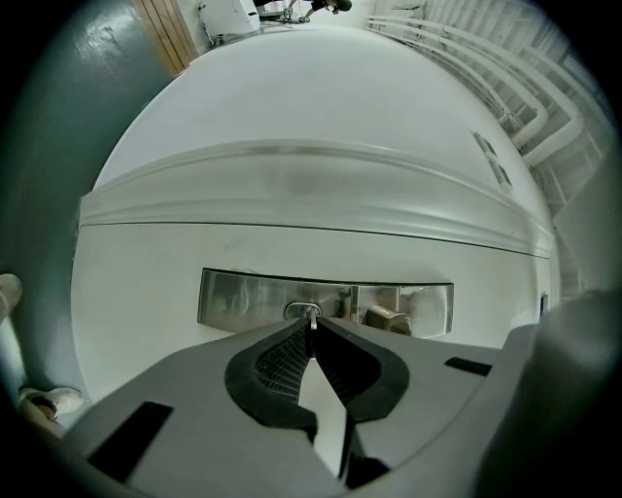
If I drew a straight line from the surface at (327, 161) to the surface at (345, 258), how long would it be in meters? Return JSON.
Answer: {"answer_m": 0.115}
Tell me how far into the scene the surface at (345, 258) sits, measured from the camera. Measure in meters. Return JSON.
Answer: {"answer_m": 0.156}
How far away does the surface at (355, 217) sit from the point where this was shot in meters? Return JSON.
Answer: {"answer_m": 0.163}
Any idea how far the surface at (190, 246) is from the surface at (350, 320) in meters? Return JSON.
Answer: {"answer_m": 0.210}
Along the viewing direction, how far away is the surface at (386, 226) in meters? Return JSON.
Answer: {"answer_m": 0.165}
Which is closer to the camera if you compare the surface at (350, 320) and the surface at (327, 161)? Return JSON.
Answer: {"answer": "surface at (350, 320)"}
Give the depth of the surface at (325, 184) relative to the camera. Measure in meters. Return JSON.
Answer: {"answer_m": 0.162}
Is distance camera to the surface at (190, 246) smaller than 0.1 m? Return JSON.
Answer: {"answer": false}
